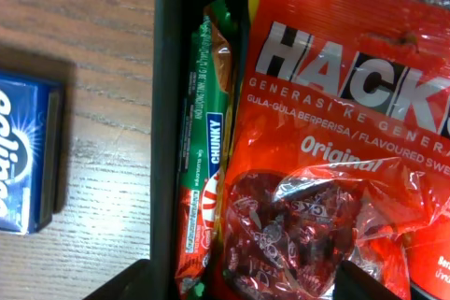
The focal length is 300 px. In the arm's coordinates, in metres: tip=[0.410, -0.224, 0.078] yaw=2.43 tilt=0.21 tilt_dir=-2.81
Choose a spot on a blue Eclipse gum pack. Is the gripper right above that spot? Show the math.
Blue Eclipse gum pack: pixel (8, 103)
Spot straight below the gripper: (229, 218)
Error right in the image ~ -0.098 m
Error up in the image ~ 0.050 m
Image right, in the arm's axes = (cos(yaw), sin(yaw)) = (cos(2.43), sin(2.43)) = (-0.757, 0.653)
Image up, in the arm's axes = (-sin(yaw), cos(yaw)) = (-0.653, -0.757)
Move = error right * image right + error up * image up = -0.098 * (-0.757, 0.653) + 0.050 * (-0.653, -0.757) = (0.042, -0.102) m
Target = tip + move = (0.410, -0.224) + (0.042, -0.102) = (0.452, -0.326) m
Distance to move = sqrt(0.042**2 + (-0.102)**2) = 0.110 m
Lined up (within 0.02 m)? 0.110 >= 0.02, so no
